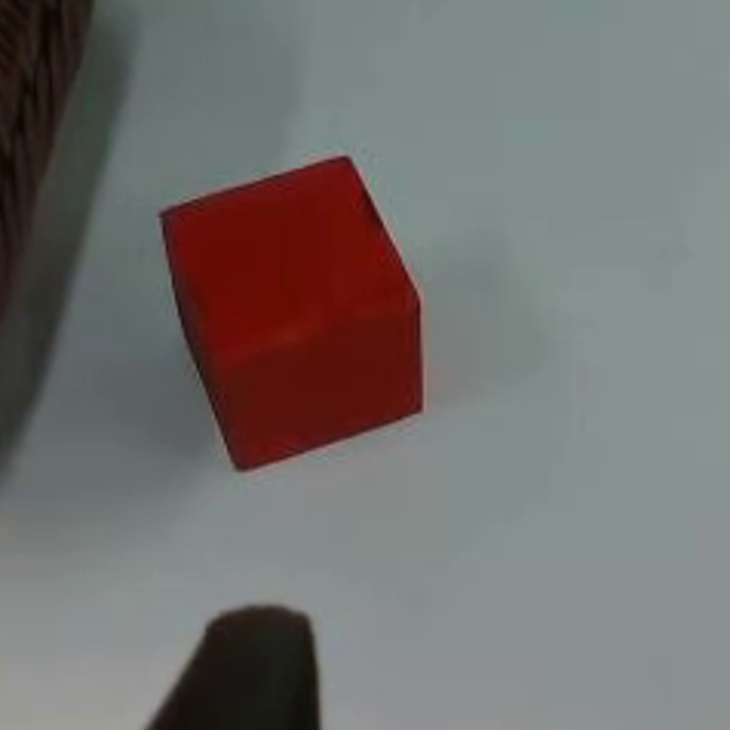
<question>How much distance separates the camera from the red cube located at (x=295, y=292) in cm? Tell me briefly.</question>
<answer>43.1 centimeters, roughly.</answer>
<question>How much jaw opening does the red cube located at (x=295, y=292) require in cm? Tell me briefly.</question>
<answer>Looks like 5.2 centimeters.</answer>
